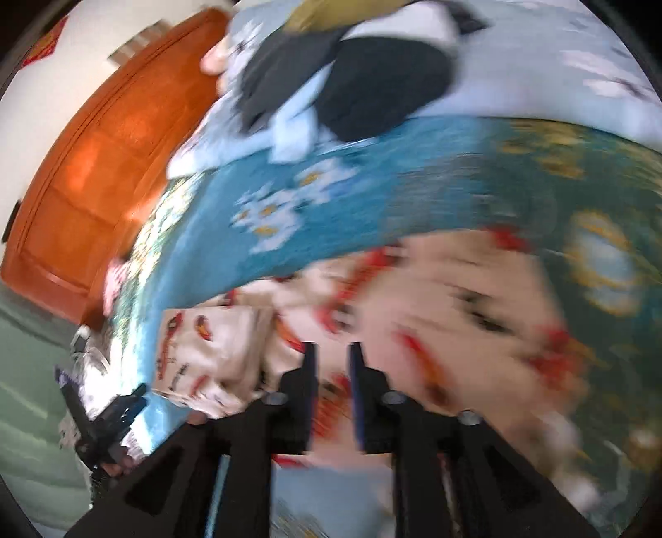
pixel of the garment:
(206, 352)
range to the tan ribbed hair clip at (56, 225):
no tan ribbed hair clip in this image
